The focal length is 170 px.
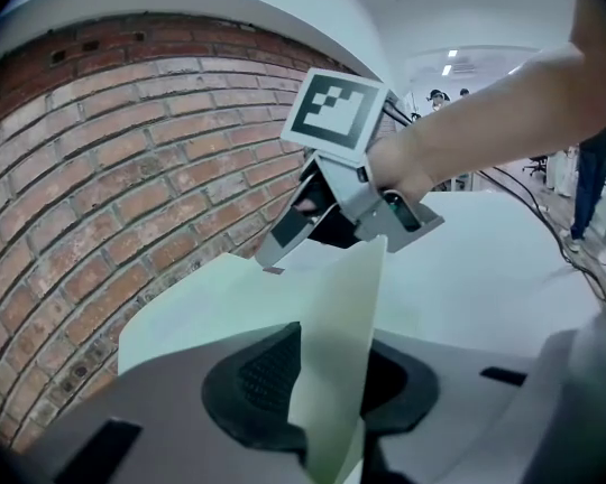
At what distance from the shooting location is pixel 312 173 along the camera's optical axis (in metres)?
0.126

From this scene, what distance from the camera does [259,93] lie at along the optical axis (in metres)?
0.438

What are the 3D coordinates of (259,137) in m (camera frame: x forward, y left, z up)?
(0.466, 0.136, 0.319)

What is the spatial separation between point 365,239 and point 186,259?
1.240 ft

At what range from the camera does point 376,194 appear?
115 mm

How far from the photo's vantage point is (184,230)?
34.1cm

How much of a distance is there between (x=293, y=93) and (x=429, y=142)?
691mm

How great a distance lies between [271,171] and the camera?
1.680ft

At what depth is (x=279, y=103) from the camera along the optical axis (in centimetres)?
50.4

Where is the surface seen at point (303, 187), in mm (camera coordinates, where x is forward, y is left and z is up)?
(133, 0, 44)

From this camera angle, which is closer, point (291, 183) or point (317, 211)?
point (317, 211)

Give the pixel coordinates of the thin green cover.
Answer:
[339, 336]

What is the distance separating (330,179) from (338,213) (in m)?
0.039

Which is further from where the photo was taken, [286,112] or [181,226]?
[286,112]

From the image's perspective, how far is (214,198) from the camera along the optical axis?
0.389 metres

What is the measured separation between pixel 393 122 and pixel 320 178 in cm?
296.7

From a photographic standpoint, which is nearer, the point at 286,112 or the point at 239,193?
the point at 239,193

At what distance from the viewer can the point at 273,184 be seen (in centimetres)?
52.3
